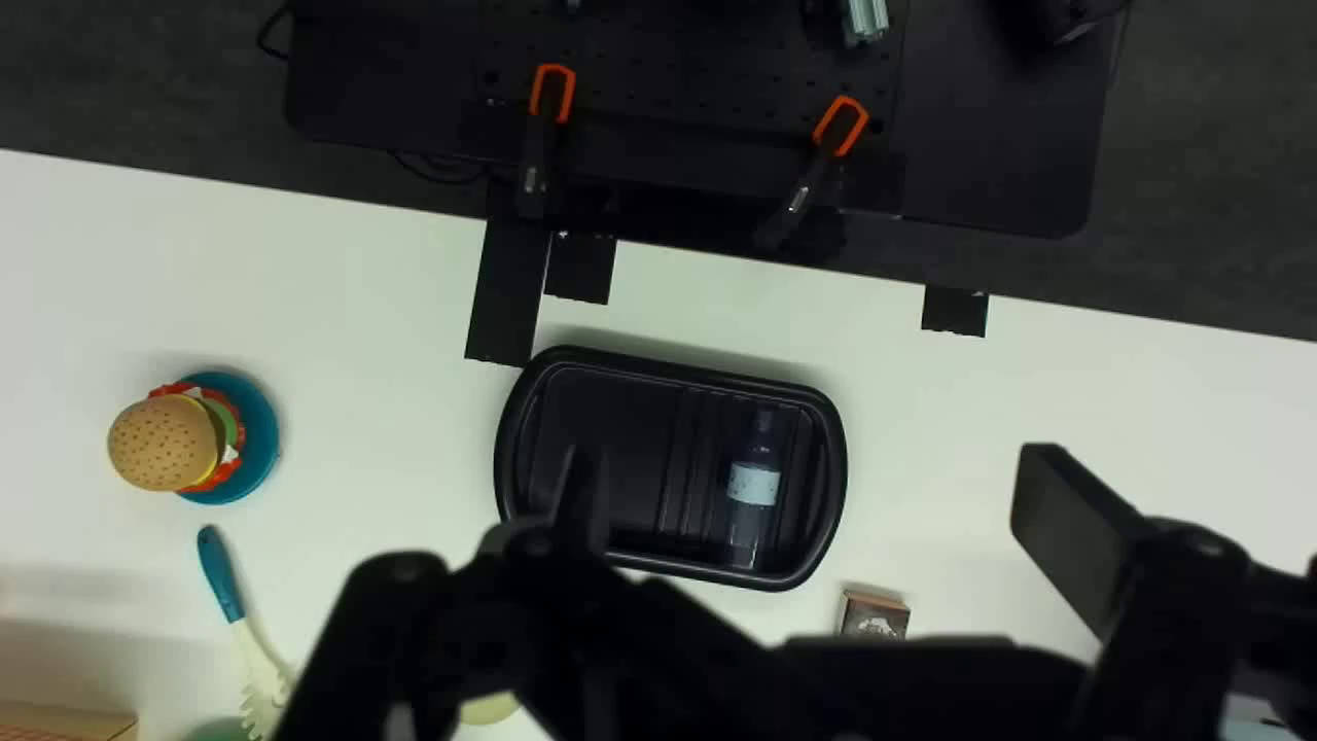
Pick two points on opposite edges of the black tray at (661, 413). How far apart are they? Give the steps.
True size ≈ 25.9 cm
Opposite edges: (497, 439), (843, 498)
Size in the image = √((843 - 497)² + (498 - 439)²) = 351 px
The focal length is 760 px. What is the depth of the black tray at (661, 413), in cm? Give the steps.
Distance = focal length · true size / size in the image = 760 · 25.9 / 351 = 56.1 cm
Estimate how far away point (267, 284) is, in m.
0.582
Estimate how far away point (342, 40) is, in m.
0.580
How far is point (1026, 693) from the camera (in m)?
0.088
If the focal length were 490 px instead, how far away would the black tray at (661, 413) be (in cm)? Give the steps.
Distance = focal length · true size / size in the image = 490 · 25.9 / 351 = 36.2 cm
